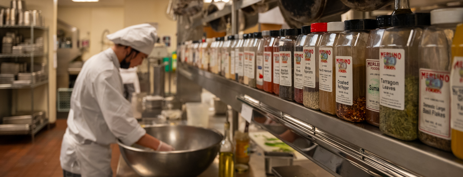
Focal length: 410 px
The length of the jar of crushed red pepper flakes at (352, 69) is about eight inches.
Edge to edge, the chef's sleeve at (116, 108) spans six inches.
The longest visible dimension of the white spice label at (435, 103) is four inches.
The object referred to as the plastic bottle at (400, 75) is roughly eight inches long.
